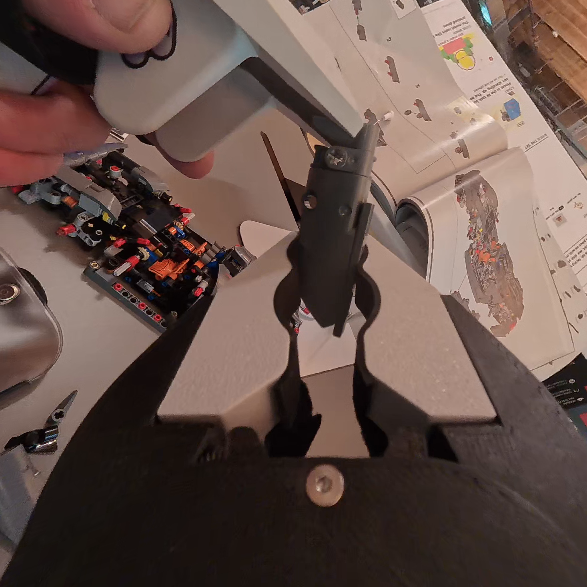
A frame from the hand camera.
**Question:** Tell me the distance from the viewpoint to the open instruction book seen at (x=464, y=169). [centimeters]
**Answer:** roughly 31.6 centimeters

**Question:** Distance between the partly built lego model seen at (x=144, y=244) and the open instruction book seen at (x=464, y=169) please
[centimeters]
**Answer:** roughly 32.3 centimeters

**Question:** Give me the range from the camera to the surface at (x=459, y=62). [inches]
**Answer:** roughly 14.5 inches

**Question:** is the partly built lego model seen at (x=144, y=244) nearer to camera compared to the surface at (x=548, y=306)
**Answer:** yes

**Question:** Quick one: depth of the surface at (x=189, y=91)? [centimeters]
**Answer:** roughly 9.3 centimeters

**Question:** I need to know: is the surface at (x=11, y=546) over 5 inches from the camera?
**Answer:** yes

